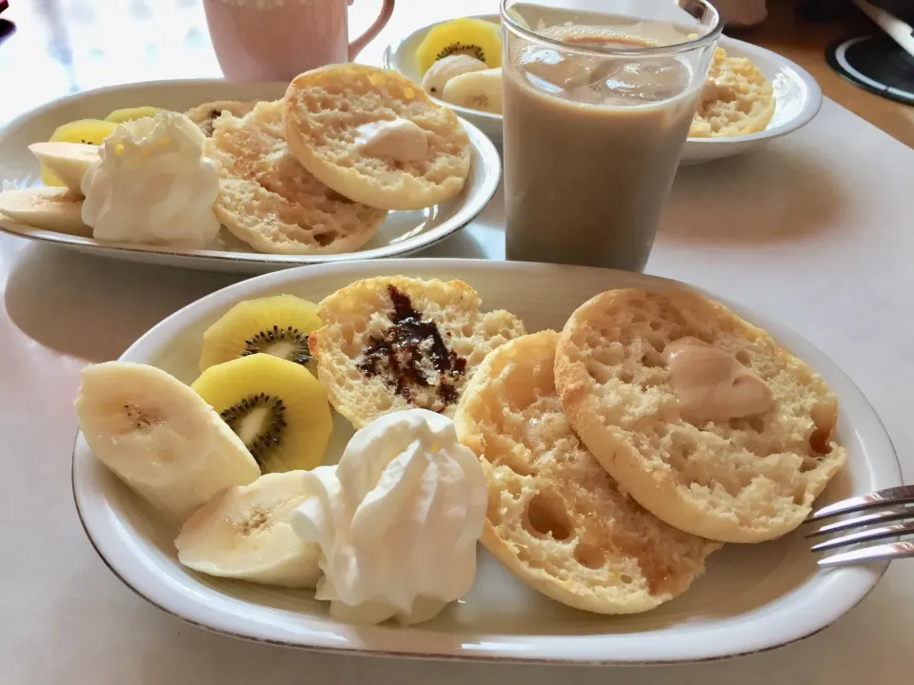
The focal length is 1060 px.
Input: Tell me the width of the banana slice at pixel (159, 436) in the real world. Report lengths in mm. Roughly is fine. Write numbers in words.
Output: Thirty-three millimetres
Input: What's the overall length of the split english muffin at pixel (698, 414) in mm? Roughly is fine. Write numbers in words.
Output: Ninety-five millimetres
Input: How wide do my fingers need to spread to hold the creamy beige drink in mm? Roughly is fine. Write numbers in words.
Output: Eighty-six millimetres
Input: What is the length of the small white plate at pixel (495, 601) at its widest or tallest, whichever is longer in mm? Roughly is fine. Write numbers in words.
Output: Two hundred twenty-nine millimetres
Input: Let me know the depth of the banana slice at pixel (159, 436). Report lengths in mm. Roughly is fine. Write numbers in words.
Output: Three hundred three millimetres
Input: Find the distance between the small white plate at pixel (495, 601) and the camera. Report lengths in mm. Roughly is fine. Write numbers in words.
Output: Three hundred six millimetres
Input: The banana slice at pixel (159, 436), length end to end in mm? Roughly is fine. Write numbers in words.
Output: Fifty-six millimetres
